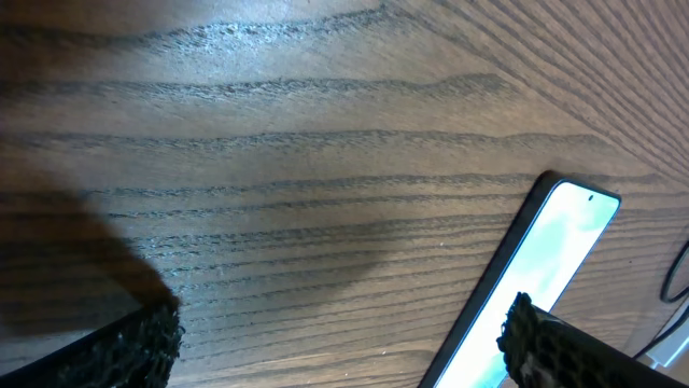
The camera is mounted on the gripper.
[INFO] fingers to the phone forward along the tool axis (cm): 7.4
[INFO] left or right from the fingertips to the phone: right
